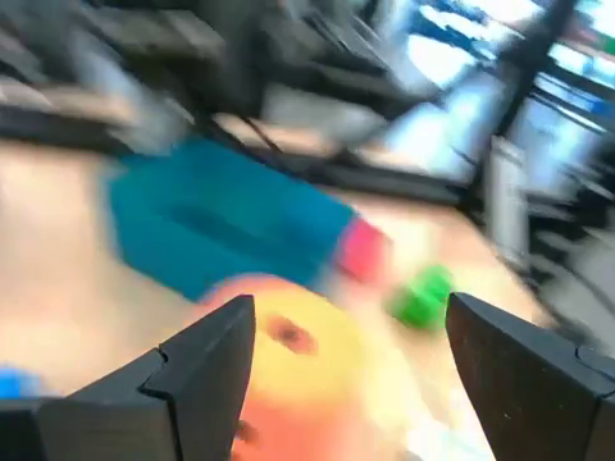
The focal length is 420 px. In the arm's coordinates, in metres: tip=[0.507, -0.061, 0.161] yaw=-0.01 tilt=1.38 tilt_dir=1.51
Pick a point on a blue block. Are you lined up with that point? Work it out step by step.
Blue block: at (219, 219)
Where the gripper would land if lowered straight down: below the image
Gap right in the image ≈ -0.066 m
Gap up in the image ≈ 0.271 m
Image right, in the arm's axes = (cos(yaw), sin(yaw)) = (cos(-0.01), sin(-0.01)) = (1.000, -0.010)
Image up, in the arm's axes = (-sin(yaw), cos(yaw)) = (0.010, 1.000)
Move = gap right × image right + gap up × image up = -0.066 × (1.000, -0.010) + 0.271 × (0.010, 1.000) = (-0.063, 0.272) m
Target = tip + move = (0.507, -0.061) + (-0.063, 0.272) = (0.444, 0.211) m
Distance to move = √((-0.063)² + 0.272²) = 0.279 m
Lined up (within 0.02 m)? 0.279 ≥ 0.02, so no
